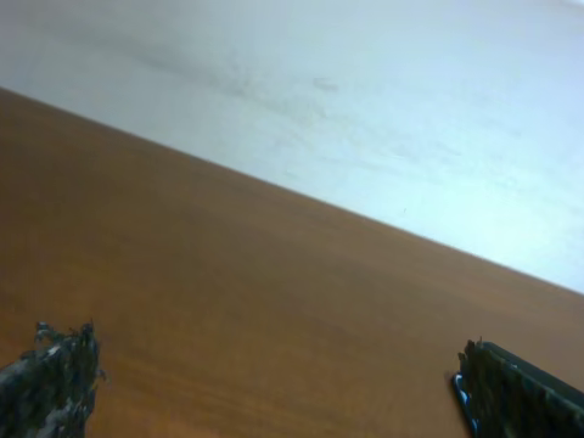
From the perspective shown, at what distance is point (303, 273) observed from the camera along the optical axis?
45.4 cm

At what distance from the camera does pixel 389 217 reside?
2.081 ft

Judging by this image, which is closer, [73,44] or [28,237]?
[28,237]

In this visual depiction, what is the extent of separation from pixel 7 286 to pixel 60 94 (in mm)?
440

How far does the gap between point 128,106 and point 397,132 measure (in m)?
0.421

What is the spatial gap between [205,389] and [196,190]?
31.1 cm

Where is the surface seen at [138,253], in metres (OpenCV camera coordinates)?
(-0.154, 0.035, 0.395)

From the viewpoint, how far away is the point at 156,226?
44.3 cm

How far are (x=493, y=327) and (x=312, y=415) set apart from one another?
289 millimetres

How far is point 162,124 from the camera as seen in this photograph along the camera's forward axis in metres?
0.630

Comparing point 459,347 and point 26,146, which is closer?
point 459,347

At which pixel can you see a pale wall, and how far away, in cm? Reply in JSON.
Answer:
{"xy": [385, 111], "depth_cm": 56.7}

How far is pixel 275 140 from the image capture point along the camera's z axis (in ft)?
2.001

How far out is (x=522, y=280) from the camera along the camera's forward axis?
0.613 metres

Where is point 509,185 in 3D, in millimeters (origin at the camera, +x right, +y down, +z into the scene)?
(320, -49, 582)

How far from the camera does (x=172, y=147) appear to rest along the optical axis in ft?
2.107

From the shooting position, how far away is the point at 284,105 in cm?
58.5

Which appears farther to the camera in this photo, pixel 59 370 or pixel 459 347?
pixel 459 347
